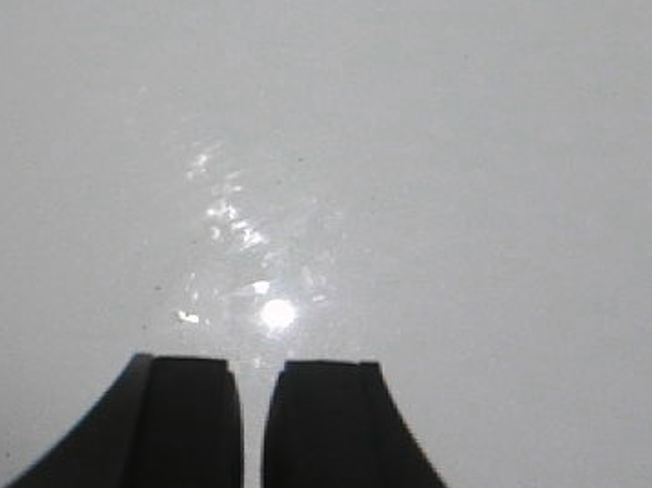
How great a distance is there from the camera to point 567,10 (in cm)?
51.1

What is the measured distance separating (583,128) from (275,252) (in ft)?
0.559

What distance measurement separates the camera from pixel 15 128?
45.8 cm

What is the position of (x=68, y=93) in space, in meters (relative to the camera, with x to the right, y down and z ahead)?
(-0.139, -0.081, 0.473)

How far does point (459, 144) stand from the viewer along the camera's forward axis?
1.486 ft

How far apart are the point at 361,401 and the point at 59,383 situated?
292mm

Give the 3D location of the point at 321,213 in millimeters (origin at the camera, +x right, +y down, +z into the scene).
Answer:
(-2, -14, 427)

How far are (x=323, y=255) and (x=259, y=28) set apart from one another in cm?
16.1

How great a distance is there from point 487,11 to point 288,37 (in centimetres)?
11.3

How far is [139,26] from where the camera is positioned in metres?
0.504

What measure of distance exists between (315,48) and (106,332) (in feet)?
0.667

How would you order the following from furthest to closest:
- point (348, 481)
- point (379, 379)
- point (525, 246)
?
point (525, 246) → point (379, 379) → point (348, 481)

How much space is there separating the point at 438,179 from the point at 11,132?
22.1 centimetres

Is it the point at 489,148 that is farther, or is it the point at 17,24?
the point at 17,24

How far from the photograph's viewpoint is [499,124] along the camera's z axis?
46.1cm

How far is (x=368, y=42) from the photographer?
1.627 feet

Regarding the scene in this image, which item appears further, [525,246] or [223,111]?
[223,111]

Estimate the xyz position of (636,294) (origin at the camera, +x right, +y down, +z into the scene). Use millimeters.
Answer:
(134, 22, 403)

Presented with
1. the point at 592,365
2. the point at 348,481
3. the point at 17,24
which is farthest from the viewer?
the point at 17,24

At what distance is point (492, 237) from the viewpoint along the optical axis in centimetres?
42.0

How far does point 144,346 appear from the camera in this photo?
384mm

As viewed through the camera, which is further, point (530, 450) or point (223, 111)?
point (223, 111)

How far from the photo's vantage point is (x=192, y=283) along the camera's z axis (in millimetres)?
403
